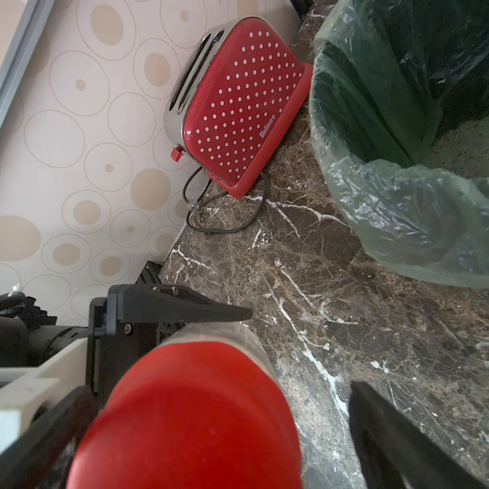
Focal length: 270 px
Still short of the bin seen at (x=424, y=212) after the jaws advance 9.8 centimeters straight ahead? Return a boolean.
False
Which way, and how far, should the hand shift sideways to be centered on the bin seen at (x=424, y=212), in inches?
right: 4.1
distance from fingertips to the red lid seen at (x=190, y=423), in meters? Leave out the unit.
0.025
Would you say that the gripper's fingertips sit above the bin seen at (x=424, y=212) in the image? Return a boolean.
False
